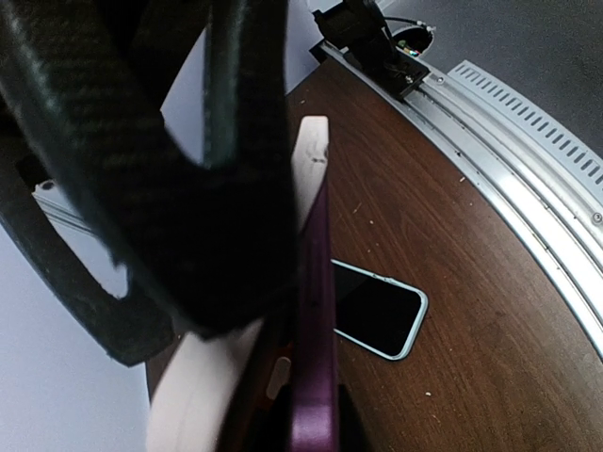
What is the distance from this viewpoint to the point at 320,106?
52.8 cm

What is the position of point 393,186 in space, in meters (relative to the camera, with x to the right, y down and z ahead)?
(0.102, -0.060, 0.379)

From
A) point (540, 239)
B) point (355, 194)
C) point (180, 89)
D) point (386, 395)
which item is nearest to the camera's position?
point (540, 239)

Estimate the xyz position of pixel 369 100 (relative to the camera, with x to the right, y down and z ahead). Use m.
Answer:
(0.093, -0.210, 0.459)

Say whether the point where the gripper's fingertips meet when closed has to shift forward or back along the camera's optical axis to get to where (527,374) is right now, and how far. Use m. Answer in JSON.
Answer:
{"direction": "forward", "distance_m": 0.123}

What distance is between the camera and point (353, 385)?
1.040ft

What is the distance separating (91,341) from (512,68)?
0.902 meters

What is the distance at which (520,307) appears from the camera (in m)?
0.243

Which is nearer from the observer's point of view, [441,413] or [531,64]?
[441,413]

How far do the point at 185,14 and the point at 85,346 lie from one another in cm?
72.0

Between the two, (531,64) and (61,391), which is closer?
(531,64)

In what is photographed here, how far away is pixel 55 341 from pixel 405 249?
2.247 feet

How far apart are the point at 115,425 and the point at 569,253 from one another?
0.773 meters

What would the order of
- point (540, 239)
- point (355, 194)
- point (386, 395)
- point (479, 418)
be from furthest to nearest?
point (355, 194) > point (386, 395) > point (540, 239) > point (479, 418)

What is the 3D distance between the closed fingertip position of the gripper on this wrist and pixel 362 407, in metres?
0.251

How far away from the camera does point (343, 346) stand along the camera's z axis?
1.127 ft

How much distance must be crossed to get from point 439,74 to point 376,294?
0.318 m

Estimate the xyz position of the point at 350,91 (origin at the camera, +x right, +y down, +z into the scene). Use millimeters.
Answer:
(67, -242, 496)

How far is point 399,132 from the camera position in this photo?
402mm

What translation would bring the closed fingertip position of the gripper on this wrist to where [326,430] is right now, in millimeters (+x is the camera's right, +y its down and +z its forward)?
(2, -21, -48)

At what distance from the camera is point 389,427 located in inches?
10.80

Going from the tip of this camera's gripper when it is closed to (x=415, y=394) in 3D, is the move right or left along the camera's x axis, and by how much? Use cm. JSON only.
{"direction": "right", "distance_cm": 10.2}

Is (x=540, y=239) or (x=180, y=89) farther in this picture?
(x=180, y=89)

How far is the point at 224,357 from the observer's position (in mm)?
44

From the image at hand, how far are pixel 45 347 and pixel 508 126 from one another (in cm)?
85.7

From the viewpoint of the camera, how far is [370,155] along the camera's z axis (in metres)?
0.418

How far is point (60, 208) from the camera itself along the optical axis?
0.658 metres
